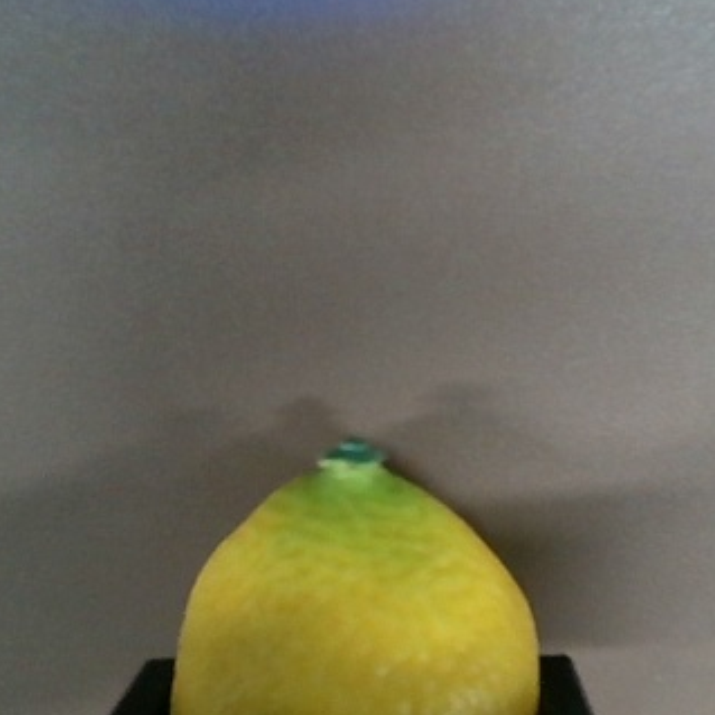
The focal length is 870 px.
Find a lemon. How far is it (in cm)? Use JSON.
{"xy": [357, 684], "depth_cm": 12.0}
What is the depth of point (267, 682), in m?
0.121
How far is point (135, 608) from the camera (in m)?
0.172
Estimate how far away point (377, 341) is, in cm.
14.8
